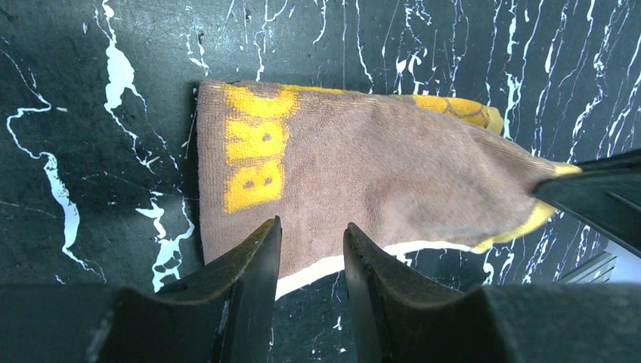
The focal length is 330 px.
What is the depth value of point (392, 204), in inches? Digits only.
9.2
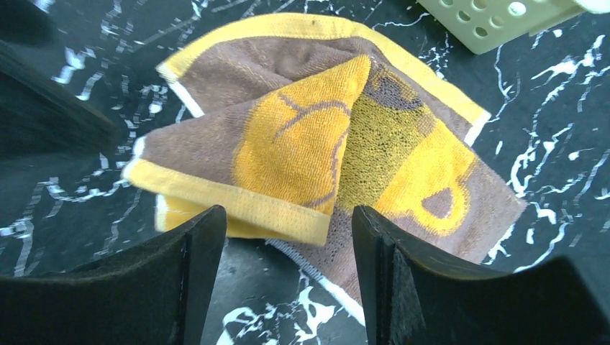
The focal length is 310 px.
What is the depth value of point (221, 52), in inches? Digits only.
7.2
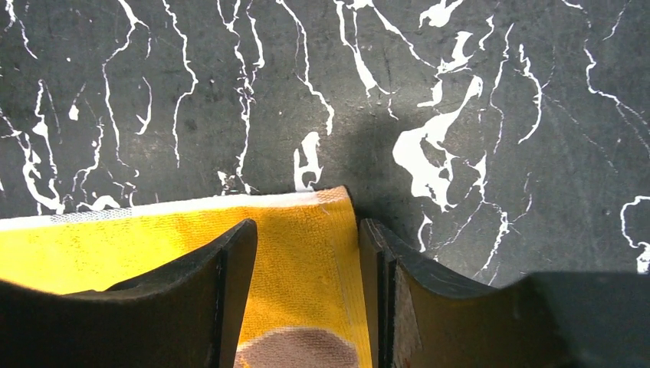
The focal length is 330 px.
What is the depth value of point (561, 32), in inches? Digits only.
5.3
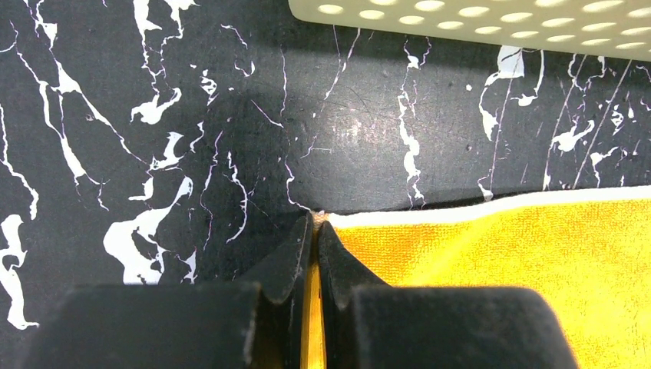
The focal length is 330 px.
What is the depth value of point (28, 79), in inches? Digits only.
5.2
